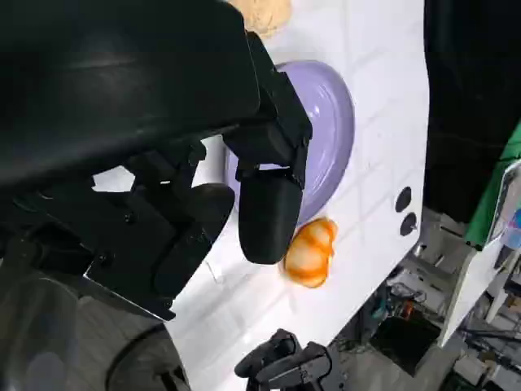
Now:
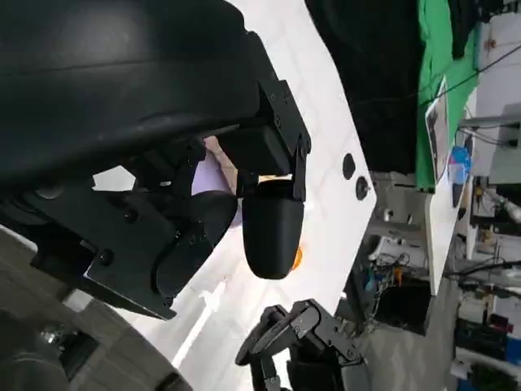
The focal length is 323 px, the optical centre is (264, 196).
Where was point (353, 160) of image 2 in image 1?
[410, 195]
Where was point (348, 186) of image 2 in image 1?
[395, 219]
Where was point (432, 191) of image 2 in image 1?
[479, 249]
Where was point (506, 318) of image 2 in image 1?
[502, 389]
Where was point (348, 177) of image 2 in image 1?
[398, 211]
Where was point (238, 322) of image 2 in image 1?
[244, 320]
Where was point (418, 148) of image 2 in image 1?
[482, 201]
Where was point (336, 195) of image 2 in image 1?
[380, 225]
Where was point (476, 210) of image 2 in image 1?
[515, 276]
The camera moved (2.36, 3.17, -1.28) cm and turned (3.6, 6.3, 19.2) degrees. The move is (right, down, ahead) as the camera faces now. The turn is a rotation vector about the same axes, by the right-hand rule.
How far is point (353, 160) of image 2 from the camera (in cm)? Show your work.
Match in image 1: (410, 195)
Lens distortion: small
With the camera's turn undone = (410, 195) rotated by (-3.6, -6.3, -19.2) degrees = (365, 174)
Shift in y = 174 - 160 = 14 px
Pixels from centre = 174 - 196 = -22 px
Depth = (focal length × move down - pixels from centre × move ahead) / shift = (323 × 3.17 - (-22) × (-1.28)) / 14 = (1023.91 - 28.16) / 14 = 995.75 / 14 = 71.1 cm
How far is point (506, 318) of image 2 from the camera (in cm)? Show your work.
Match in image 1: (502, 389)
Lens distortion: small
With the camera's turn undone = (502, 389) rotated by (-3.6, -6.3, -19.2) degrees = (507, 320)
Shift in y = 320 - 318 = 2 px, too small to triangulate
Depth ≈ 434.4 cm
